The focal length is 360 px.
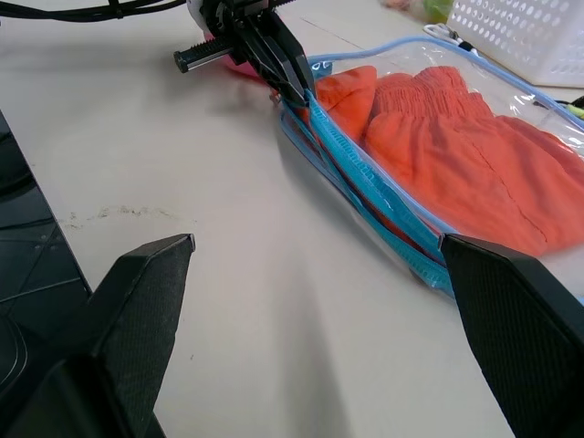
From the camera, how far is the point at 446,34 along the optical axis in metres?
0.583

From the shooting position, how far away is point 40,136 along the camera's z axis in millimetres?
245

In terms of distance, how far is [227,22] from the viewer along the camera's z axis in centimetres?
25.0

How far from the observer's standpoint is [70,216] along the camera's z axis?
0.194 meters

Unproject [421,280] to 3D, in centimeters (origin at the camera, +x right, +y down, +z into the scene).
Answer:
(7.0, 3.3, 19.0)

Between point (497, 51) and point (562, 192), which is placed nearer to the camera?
point (562, 192)

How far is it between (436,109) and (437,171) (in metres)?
0.080

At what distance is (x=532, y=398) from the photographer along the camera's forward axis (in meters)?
0.064

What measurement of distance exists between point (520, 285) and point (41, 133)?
289 mm

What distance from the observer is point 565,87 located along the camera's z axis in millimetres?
505

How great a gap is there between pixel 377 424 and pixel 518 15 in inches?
21.86

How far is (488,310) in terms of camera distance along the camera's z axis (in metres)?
0.077

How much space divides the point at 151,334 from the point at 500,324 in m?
0.070

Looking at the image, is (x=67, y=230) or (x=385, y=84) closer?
(x=67, y=230)

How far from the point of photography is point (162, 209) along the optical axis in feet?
0.681

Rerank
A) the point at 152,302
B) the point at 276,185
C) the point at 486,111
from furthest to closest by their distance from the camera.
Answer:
the point at 486,111 → the point at 276,185 → the point at 152,302

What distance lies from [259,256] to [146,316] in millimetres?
121

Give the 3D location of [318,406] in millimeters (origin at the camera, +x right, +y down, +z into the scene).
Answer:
(12, 73, 139)

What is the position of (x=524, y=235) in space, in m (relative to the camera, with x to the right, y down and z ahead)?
(0.143, 0.011, 0.216)

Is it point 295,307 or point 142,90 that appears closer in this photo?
point 295,307

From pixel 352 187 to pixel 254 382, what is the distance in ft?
0.414

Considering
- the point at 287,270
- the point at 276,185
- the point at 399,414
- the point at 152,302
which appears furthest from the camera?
the point at 276,185

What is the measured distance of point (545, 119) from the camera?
393 millimetres
